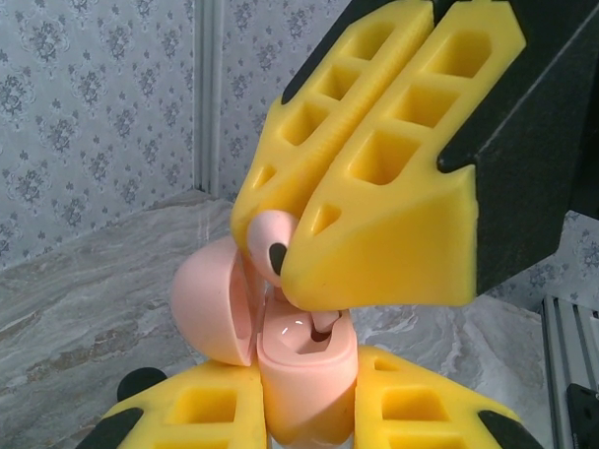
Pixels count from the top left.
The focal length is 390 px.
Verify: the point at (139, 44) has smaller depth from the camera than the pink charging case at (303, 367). no
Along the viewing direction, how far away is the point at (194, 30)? about 75.4 centimetres
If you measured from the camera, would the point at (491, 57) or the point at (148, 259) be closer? the point at (491, 57)
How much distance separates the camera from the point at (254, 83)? about 77.4 centimetres
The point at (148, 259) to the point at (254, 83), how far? about 40.4 centimetres
